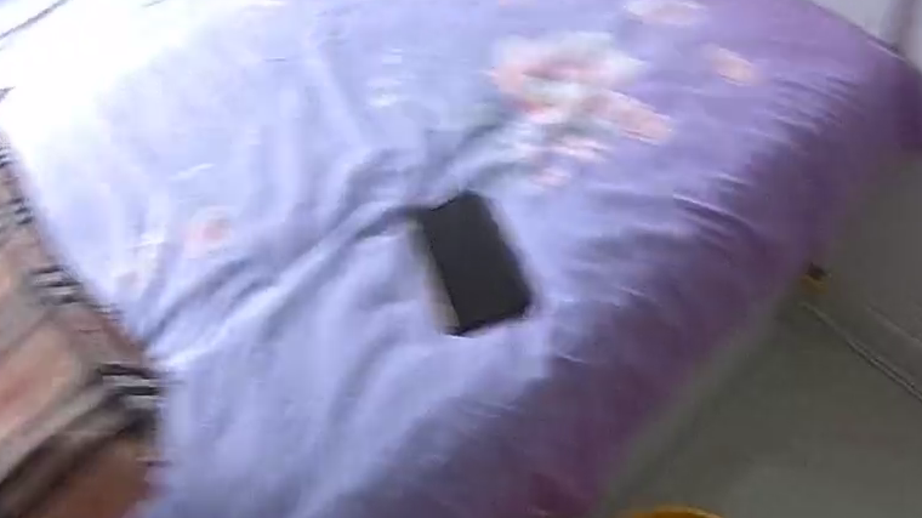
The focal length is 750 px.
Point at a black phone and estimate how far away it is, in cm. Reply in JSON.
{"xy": [473, 260], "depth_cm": 63.0}
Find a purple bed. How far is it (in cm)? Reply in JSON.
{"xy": [337, 108], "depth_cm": 80.9}
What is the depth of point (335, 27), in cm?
92.7
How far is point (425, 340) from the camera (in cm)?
58.3
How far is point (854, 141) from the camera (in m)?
0.69
